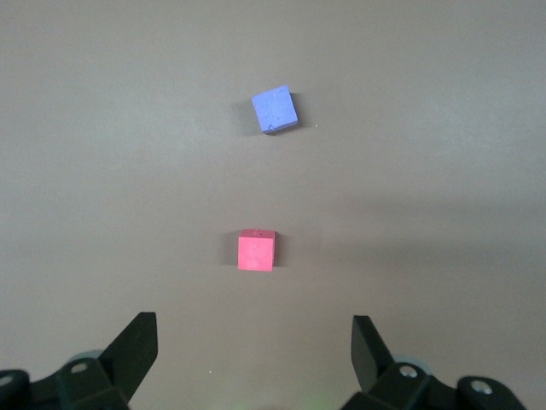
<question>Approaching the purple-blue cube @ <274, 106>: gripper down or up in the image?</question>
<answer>up</answer>
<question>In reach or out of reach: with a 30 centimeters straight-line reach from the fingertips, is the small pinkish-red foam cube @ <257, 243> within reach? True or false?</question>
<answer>false</answer>
